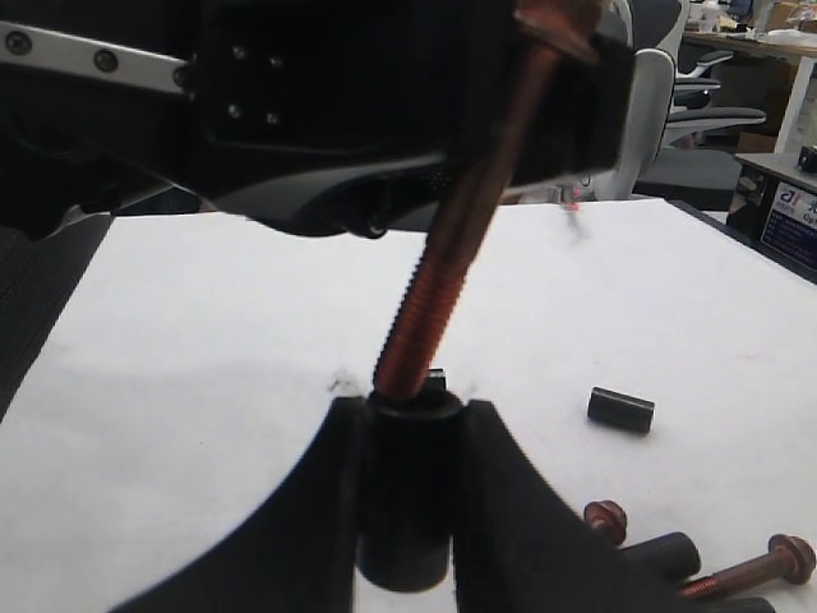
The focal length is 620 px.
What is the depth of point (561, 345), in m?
0.426
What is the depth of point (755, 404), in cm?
37.6
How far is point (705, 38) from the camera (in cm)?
330.5
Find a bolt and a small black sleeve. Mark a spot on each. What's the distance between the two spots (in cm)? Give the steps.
Bolt: at (752, 567), depth ≈ 25.5 cm
Small black sleeve: at (622, 409), depth ≈ 34.2 cm
Offset in the image plane ≈ 5.1 cm
Depth offset = 34.2 − 25.5 = 8.7 cm
Straight-line distance = √(offset in the image plane² + depth offset²) = √(5.1² + 8.7²) = 10.1 cm
